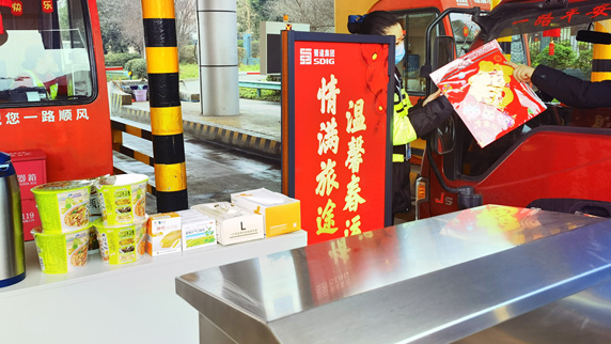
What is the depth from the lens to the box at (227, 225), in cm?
192.8
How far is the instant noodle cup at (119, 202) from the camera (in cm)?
171.6
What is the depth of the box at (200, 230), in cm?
185.6
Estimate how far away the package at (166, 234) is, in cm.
176.2
